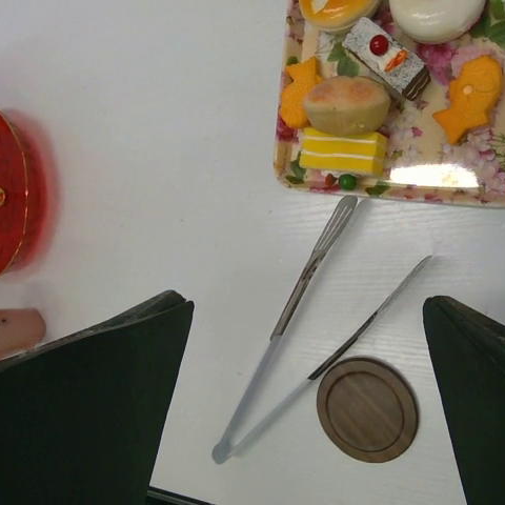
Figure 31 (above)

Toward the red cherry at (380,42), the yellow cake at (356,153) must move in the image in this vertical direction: up.
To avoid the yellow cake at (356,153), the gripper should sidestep left.
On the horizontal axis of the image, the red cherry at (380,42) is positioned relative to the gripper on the right.
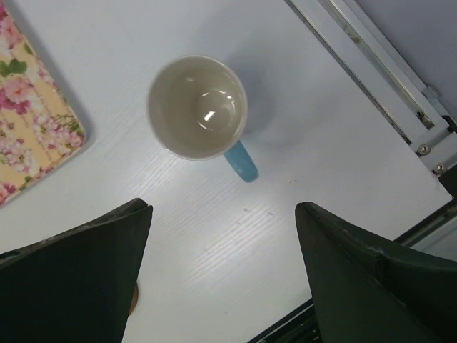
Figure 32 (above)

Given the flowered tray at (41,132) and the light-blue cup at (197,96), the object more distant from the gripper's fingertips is the flowered tray.
